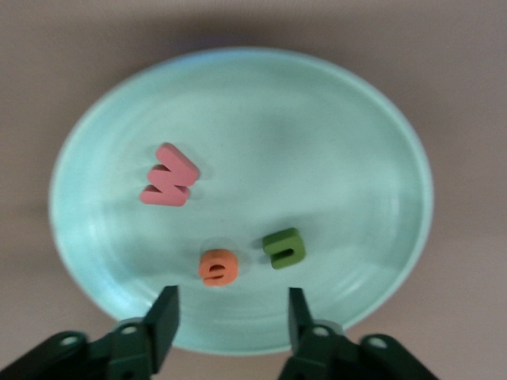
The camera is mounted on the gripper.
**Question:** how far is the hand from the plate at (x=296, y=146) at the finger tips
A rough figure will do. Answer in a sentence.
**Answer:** Measured at the fingertips, my distance to the plate at (x=296, y=146) is 9 cm.

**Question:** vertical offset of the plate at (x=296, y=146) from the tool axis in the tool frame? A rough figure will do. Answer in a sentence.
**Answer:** For the arm to point straight at the plate at (x=296, y=146), its up/down shift in the gripper's frame is 8 cm up.

